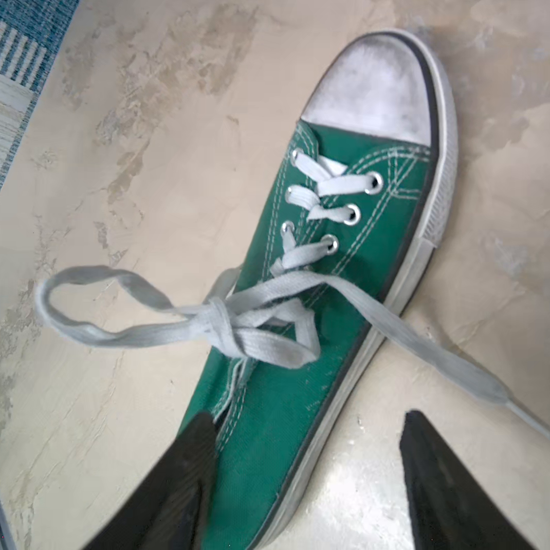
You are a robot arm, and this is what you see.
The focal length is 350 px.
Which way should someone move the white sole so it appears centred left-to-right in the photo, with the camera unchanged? left
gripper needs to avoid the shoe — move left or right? left
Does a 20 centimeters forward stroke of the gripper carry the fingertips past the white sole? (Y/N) Y
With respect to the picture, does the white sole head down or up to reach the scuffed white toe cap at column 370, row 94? up
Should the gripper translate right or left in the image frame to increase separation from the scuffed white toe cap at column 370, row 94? left
